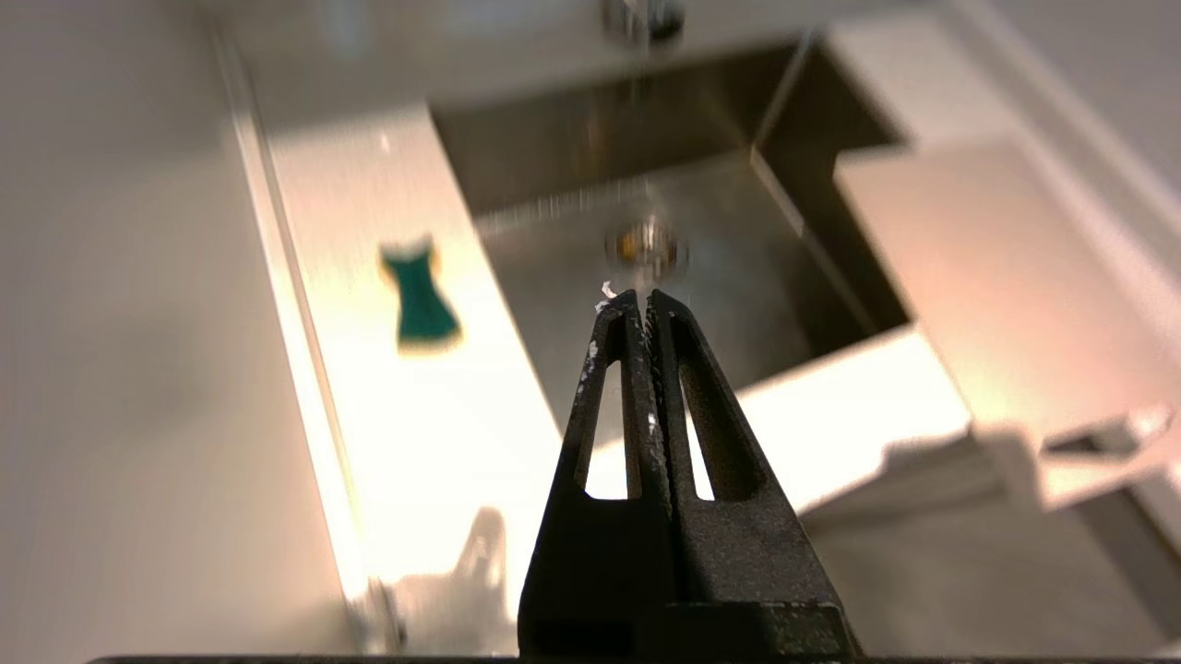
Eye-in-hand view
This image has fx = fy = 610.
Dragging both straight at the camera, does the sponge reach it after the drain? no
If this photo were turned upside down, would the sponge show up to the right or left of the drain? right
If this photo were printed on clear film and viewed from the back, would the drain be on the right or left of the sponge? left
For an observer way out past the sponge and the drain, facing the camera, which would be the foreground object, the sponge or the drain? the drain
